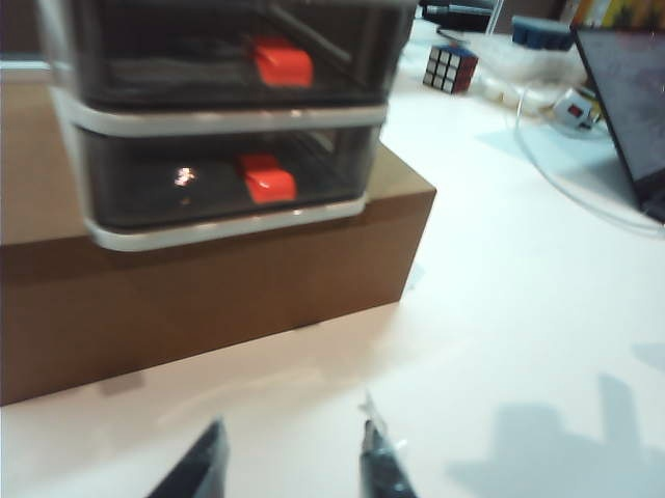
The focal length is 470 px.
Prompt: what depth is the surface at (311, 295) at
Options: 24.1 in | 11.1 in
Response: 11.1 in

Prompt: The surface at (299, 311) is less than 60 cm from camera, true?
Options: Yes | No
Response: Yes

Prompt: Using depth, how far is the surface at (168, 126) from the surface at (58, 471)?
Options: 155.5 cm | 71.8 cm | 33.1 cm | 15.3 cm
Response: 15.3 cm

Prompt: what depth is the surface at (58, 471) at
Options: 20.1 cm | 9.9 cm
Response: 20.1 cm

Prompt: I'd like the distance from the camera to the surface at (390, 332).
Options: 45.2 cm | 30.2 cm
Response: 30.2 cm

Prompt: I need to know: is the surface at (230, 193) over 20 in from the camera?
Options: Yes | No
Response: No

